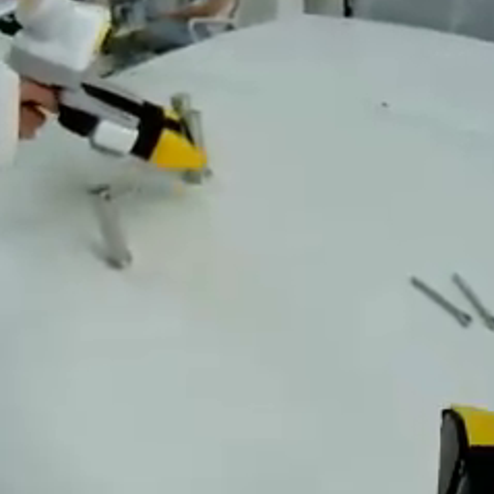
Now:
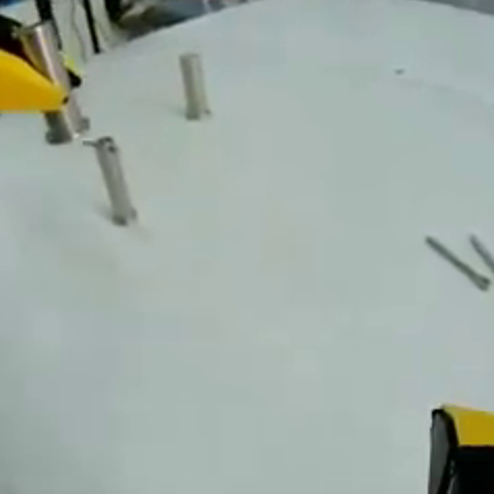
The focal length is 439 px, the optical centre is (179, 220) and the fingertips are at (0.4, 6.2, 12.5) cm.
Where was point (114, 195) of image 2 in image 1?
[109, 239]
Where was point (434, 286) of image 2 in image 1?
[418, 324]
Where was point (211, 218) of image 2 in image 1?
[205, 262]
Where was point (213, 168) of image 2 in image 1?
[206, 211]
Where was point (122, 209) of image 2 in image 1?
[117, 253]
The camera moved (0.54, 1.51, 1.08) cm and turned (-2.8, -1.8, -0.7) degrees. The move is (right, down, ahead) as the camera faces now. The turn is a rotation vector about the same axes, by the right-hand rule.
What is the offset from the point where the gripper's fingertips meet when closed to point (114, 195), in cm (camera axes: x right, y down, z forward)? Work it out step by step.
Same point in image 1: (109, 239)
Lens distortion: small
With the camera's turn undone = (109, 239) rotated by (2.8, 1.8, 0.7) degrees = (123, 217)
Parallax in y = 217 − 195 = 22 px
Pixels from centre = 217 − 220 = -3 px
Depth = (focal length × move down − pixels from centre × move ahead) / parallax = (439 × 1.51 − (-3) × 1.08) / 22 = (662.89 − (-3.24)) / 22 = 666.13 / 22 = 30.3 cm
Right of the camera = (x − centre x) × depth / focal length = (114 − 179) × 30.3 / 439 = -4.5 cm
Down from the camera = (y − centre y) × depth / focal length = (195 − 220) × 30.3 / 439 = -1.7 cm
From the fingertips = (right, down, depth) − fingertips = (-4.5, -1.7, 30.3) − (0.4, 6.2, 12.5) = (-4.9, -7.9, 17.8) cm
Between the fingers? no
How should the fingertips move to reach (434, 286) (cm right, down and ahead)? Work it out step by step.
Same point in image 1: (418, 324)
Lens distortion: too large to triangulate
Depth by eye ≈ 21.3 cm
Right of the camera ≈ 14.2 cm
Down from the camera ≈ 3.6 cm
From the fingertips = (right, down, depth) − fingertips = (14.2, 3.6, 21.3) − (0.4, 6.2, 12.5) = (13.8, -2.6, 8.8) cm
Between the fingers? no
